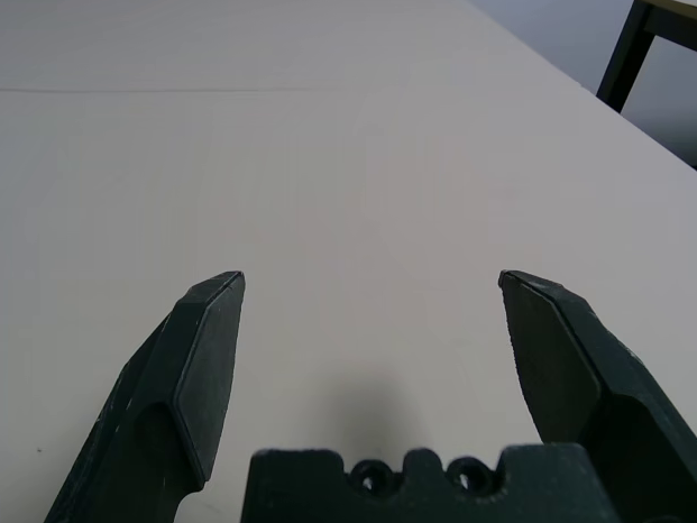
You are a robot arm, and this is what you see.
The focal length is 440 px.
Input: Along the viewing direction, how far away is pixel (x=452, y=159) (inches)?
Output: Approximately 12.3 inches.
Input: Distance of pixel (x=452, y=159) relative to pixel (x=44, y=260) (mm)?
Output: approx 256 millimetres
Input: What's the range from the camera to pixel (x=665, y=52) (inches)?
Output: Pixel (x=665, y=52) sits about 59.9 inches away.
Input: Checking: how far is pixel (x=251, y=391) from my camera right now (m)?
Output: 0.167 metres or so.
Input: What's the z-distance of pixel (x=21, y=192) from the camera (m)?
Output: Around 0.272 metres.
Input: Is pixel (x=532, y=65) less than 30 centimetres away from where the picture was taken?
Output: No.
